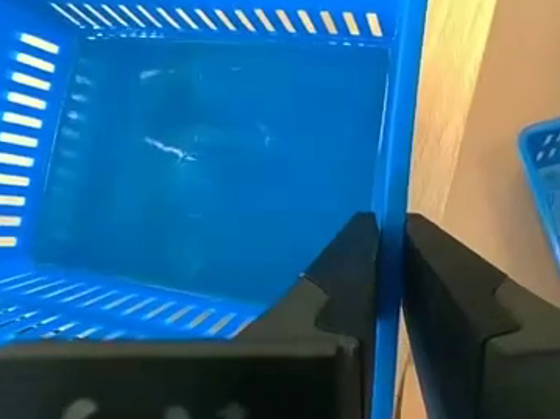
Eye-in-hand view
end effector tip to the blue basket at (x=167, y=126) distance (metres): 0.129
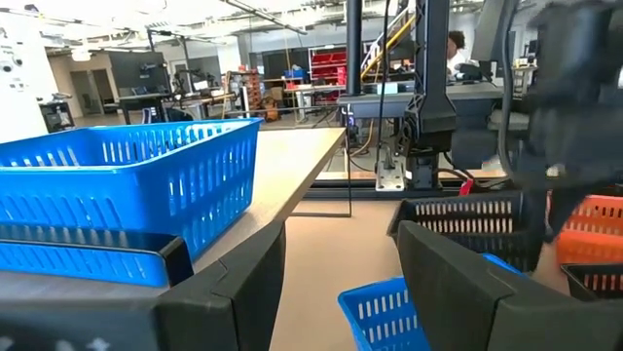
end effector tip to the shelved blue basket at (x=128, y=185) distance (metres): 0.077
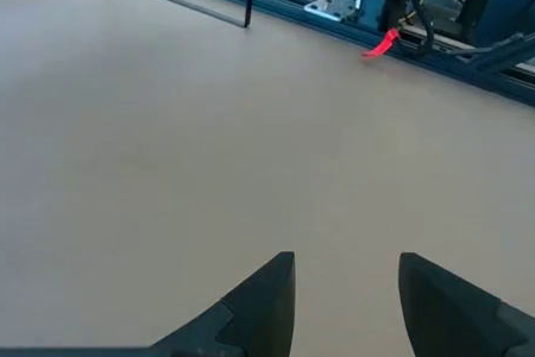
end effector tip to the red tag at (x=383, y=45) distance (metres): 0.359
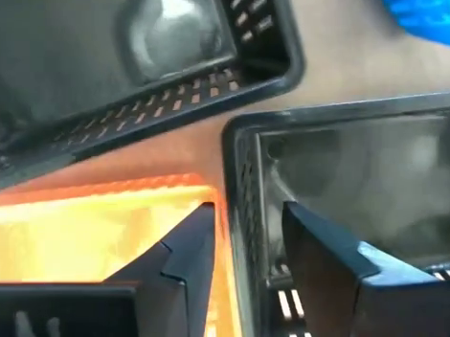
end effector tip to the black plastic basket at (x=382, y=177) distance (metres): 0.090
